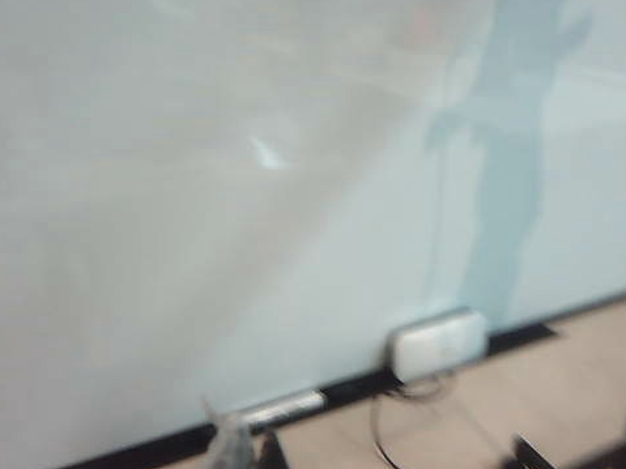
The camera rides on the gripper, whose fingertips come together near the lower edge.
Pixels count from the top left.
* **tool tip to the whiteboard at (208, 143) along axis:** 41.2 centimeters
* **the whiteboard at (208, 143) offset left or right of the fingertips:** 8.3 centimeters to the left
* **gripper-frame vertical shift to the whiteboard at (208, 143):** 11.5 centimeters down
